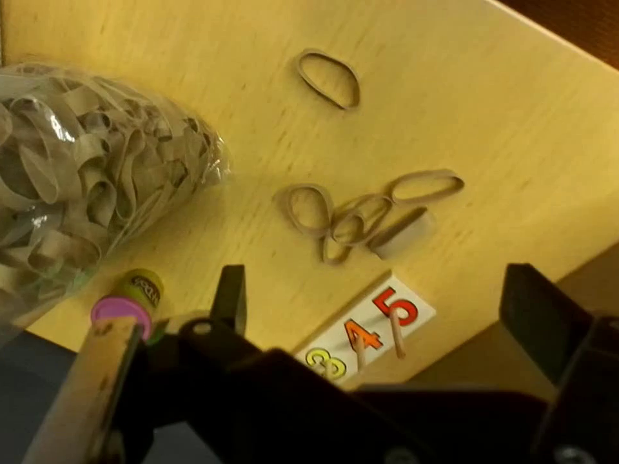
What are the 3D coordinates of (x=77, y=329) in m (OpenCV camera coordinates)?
(-0.233, 0.098, 0.466)

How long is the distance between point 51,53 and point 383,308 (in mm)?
327

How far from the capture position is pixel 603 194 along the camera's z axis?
0.352 m

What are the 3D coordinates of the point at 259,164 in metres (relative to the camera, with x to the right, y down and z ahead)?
(-0.040, -0.053, 0.371)

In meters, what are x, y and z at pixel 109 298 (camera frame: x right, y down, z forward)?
(-0.163, 0.054, 0.378)

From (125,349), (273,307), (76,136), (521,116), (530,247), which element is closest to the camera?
(125,349)

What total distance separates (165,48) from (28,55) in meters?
0.106

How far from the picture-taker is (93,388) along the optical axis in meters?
0.091

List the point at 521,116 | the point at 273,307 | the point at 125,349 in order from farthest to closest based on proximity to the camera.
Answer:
the point at 273,307 > the point at 521,116 > the point at 125,349

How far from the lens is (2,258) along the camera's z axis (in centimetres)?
20.2

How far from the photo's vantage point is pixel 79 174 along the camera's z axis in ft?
0.764

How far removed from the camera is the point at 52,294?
238 millimetres

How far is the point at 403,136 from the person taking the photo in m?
0.349

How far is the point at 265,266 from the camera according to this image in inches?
16.21

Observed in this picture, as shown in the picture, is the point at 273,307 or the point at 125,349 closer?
the point at 125,349

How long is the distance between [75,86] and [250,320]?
0.258 metres

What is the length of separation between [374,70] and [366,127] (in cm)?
4.0

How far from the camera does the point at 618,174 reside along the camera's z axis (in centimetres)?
34.5

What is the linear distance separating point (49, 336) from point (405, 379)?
0.358 meters

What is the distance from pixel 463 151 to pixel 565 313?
239mm

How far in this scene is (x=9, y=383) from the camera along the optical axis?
0.477 meters

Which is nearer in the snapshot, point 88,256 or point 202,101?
point 88,256
